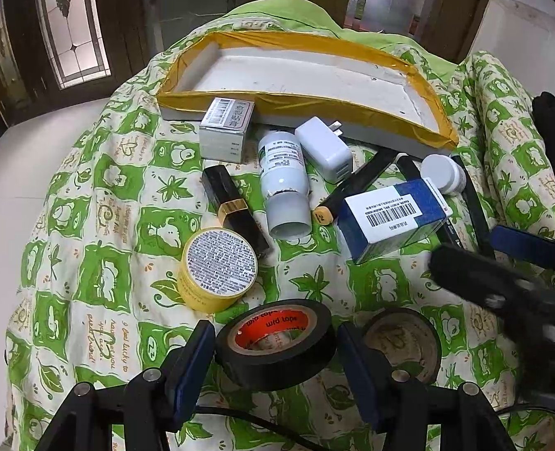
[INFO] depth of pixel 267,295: 5.9 inches
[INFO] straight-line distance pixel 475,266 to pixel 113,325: 7.1 inches
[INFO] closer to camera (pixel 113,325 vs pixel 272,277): pixel 113,325
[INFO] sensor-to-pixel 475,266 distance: 2.9 inches
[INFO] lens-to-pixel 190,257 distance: 4.7 inches
